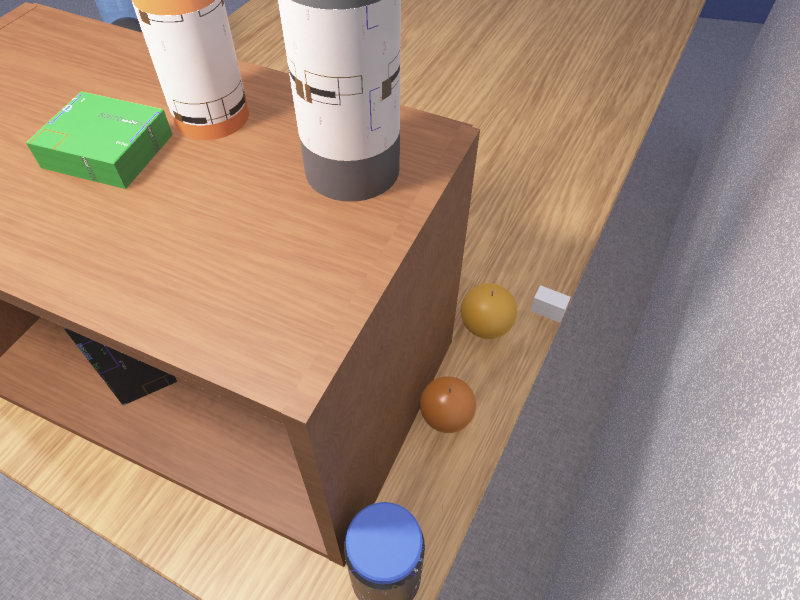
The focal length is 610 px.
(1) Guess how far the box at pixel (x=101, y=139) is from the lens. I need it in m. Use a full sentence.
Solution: From where the picture was taken, the box at pixel (x=101, y=139) is about 0.470 m away.
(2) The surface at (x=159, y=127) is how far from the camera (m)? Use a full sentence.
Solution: The image puts the surface at (x=159, y=127) at a depth of 0.495 m.
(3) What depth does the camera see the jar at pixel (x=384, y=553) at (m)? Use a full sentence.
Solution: From the viewpoint of this photo, the jar at pixel (x=384, y=553) is 0.508 m away.
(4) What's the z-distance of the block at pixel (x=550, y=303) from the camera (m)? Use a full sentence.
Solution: From the lens, the block at pixel (x=550, y=303) is about 0.789 m away.
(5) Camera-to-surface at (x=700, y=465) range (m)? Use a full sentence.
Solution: The surface at (x=700, y=465) lies at roughly 0.549 m from the camera.
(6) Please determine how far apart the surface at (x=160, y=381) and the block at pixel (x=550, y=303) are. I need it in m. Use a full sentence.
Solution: The distance from the surface at (x=160, y=381) to the block at pixel (x=550, y=303) is 0.488 m.
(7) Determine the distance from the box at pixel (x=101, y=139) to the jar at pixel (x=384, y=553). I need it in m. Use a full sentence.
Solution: distance from the box at pixel (x=101, y=139) to the jar at pixel (x=384, y=553) is roughly 0.400 m
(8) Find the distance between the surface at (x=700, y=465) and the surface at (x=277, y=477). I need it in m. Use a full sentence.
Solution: A straight line from the surface at (x=700, y=465) to the surface at (x=277, y=477) would be 0.420 m long.
